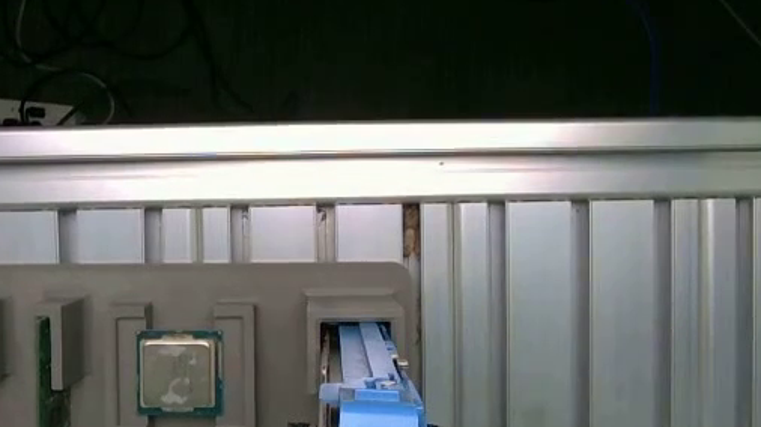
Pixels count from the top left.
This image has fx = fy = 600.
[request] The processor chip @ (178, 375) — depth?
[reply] Its depth is about 10.1 inches.
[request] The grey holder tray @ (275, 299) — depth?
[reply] Its depth is about 10.6 inches.
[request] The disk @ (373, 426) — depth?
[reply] Its depth is about 5.1 inches.
